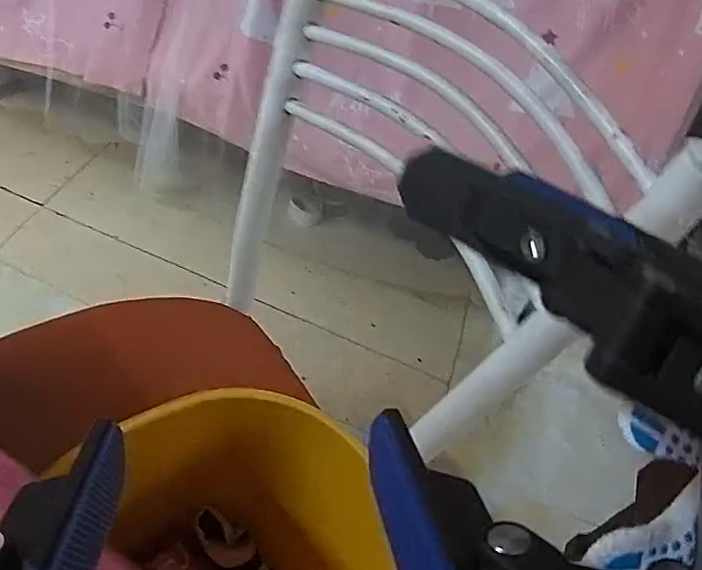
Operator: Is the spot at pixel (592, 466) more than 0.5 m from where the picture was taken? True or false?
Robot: True
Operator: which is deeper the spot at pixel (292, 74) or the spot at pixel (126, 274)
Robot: The spot at pixel (126, 274)
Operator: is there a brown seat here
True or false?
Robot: True
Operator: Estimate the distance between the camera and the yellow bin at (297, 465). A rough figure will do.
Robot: Around 0.37 m
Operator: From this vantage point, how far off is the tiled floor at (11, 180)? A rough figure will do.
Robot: Around 1.25 m
